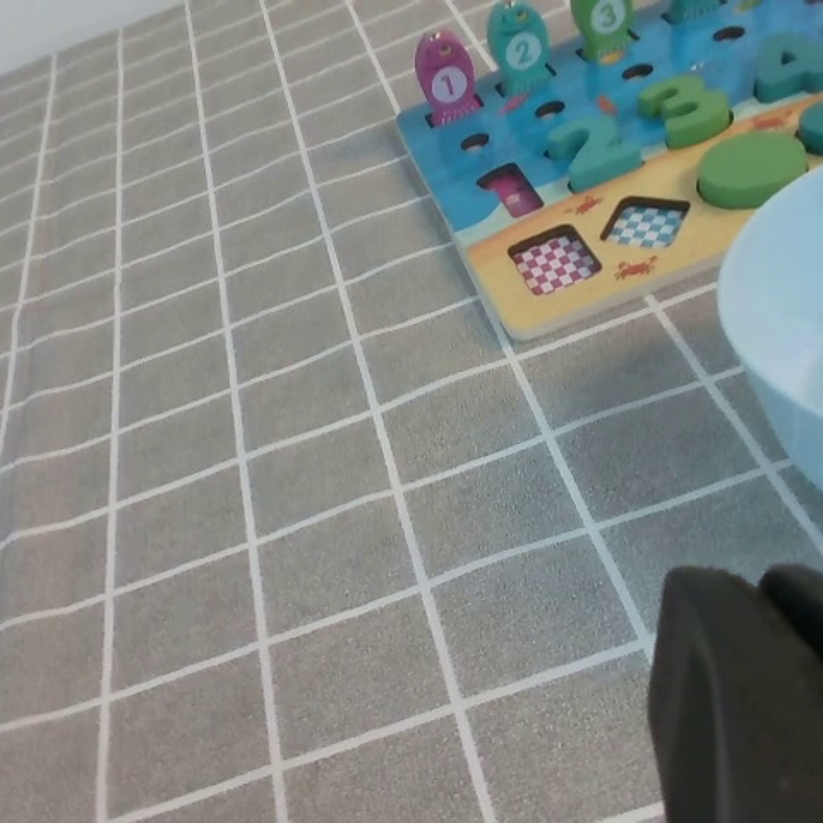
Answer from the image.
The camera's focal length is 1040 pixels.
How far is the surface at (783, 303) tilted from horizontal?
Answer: around 77 degrees
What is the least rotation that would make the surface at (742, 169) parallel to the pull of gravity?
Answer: around 89 degrees
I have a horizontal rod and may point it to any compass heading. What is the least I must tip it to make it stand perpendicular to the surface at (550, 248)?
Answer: around 87 degrees
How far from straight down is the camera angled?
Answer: around 49 degrees
